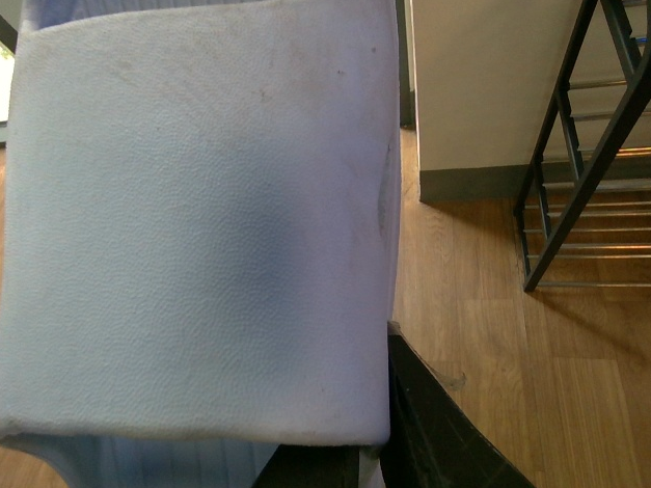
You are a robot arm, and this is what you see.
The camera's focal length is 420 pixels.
Input: Let me check the distance from point (237, 166) to point (335, 232). I need it in centimetres. A rough figure will do. Tell me briefly.
Output: A straight line from point (237, 166) to point (335, 232) would be 2 cm long.
Input: How far is point (609, 385) from me, looking through this camera? I need it in centimetres. A rough figure will do. Tell me briefly.
Output: From where the picture was taken, point (609, 385) is about 60 cm away.
Input: What's nearer the camera in this picture, point (139, 85) or point (470, 234)? Tell me briefly.
Output: Of point (139, 85) and point (470, 234), the camera is closer to point (139, 85).
Input: From the camera, how far is point (166, 261)? I need it in centimetres. A rough figure will do. Tell me briefly.
Output: Point (166, 261) has a depth from the camera of 6 cm.
Input: What's the straight distance from point (470, 234) over to point (139, 85)? I need it in centimetres. A rough figure will do. Tell me briefly.
Output: The segment joining point (470, 234) and point (139, 85) has a length of 76 cm.
Input: Depth of point (237, 166) from the viewer? I need it in centimetres. A rough figure will do. Tell me briefly.
Output: Point (237, 166) is at a depth of 6 cm.
Input: Give the 3D distance separating point (609, 385) and point (303, 455). I need it in centimetres. A rough figure will do. Tell me briefly.
Output: Point (303, 455) lies at a distance from point (609, 385) of about 72 cm.
Input: Say the depth of point (303, 455). I need it in centimetres. A rough figure will do. Tell me briefly.
Output: From the lens, point (303, 455) is about 6 cm away.
